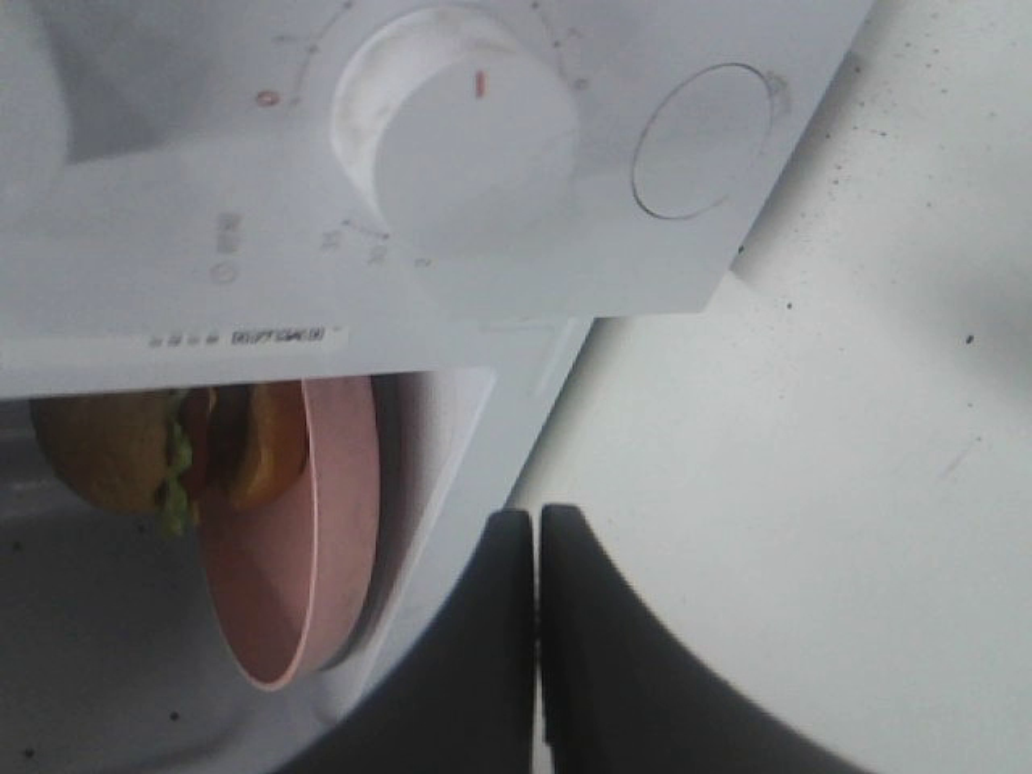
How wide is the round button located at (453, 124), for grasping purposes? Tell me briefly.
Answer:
Something like 3.8 centimetres.
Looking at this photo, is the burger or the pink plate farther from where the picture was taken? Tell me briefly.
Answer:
The pink plate is the more distant one.
